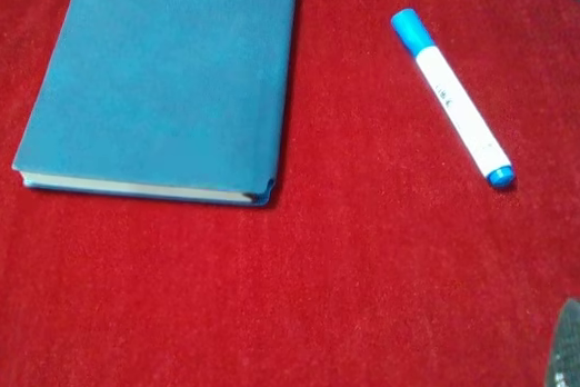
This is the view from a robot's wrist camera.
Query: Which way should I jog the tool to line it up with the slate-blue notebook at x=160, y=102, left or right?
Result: left
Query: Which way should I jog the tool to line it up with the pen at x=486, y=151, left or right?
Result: right
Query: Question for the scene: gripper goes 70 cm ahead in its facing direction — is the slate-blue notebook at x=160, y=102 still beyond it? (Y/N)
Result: N
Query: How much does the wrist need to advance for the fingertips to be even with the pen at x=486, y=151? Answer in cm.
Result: 26.9
